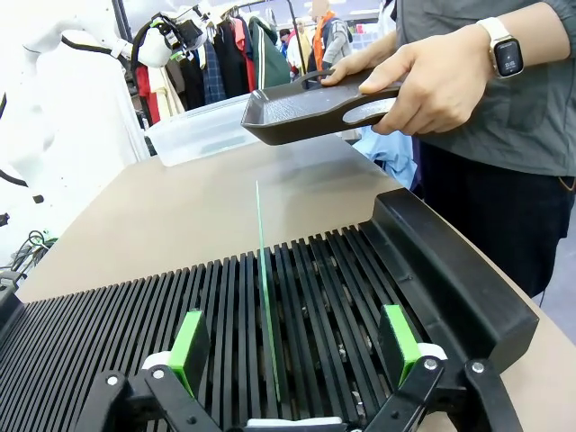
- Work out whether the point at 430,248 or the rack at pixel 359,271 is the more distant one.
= rack at pixel 359,271
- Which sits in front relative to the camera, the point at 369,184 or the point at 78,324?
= point at 78,324
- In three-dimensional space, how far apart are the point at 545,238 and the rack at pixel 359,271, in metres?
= 0.357
